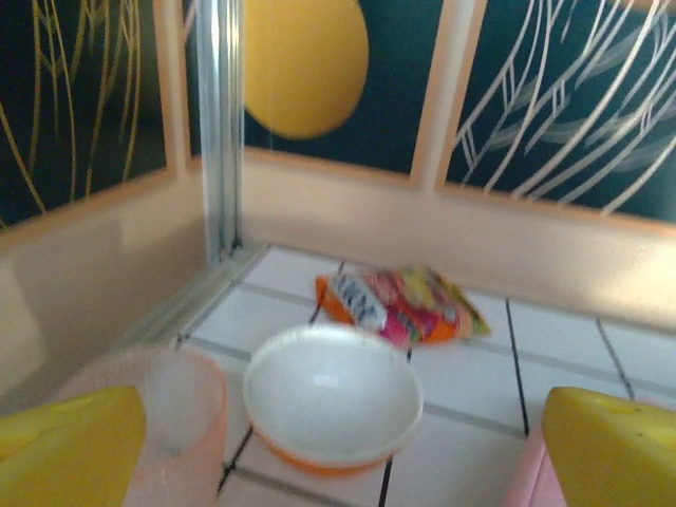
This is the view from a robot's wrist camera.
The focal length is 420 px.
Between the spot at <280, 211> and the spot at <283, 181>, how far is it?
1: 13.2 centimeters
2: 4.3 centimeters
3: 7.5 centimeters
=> 2
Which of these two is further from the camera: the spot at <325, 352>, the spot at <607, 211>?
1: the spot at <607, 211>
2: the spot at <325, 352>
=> 1
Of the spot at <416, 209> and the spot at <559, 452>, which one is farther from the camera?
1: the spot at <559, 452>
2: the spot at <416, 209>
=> 2
